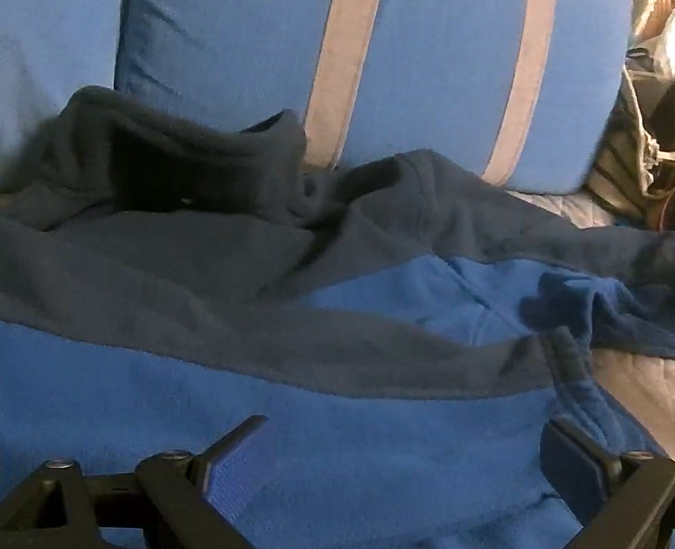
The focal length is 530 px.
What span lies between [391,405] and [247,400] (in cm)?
7.4

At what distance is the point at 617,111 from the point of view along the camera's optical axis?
0.59 m

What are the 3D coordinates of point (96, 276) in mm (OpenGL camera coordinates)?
(-135, 0, -274)

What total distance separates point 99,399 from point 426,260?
0.27m

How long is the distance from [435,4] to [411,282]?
0.26 metres

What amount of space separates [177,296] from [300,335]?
7.3 cm

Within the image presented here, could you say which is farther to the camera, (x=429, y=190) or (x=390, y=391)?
(x=429, y=190)

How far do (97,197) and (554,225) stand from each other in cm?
40.9

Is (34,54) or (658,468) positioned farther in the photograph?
(34,54)

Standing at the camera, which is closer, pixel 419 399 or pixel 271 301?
pixel 419 399

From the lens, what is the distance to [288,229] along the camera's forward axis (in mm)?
380

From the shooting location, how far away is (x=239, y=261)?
0.34 m

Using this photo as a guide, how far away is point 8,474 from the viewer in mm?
180

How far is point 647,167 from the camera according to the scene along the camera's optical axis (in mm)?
582

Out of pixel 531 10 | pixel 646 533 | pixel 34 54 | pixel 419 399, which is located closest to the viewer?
pixel 646 533

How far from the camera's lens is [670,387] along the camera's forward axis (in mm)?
403

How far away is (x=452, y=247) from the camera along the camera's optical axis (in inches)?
17.17

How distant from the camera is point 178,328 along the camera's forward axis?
268 millimetres

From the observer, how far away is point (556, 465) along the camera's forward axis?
113 mm

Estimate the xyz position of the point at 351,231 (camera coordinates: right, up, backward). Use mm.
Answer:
(10, 31, -373)

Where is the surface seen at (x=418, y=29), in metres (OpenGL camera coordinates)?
(0.067, 0.224, -0.441)

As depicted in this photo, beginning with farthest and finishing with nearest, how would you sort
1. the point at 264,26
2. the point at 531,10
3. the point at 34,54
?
the point at 531,10 > the point at 264,26 > the point at 34,54

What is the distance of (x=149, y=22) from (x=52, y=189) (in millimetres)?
161
